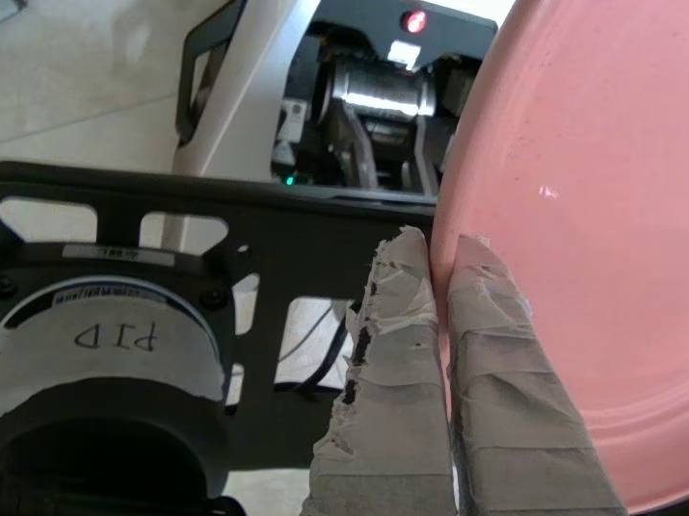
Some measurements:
far object point (119, 387) vs point (64, 194) ... Point (64, 194)
point (193, 13) camera range ... 1046 mm
direct distance point (119, 387)–point (403, 115) ... 842 mm
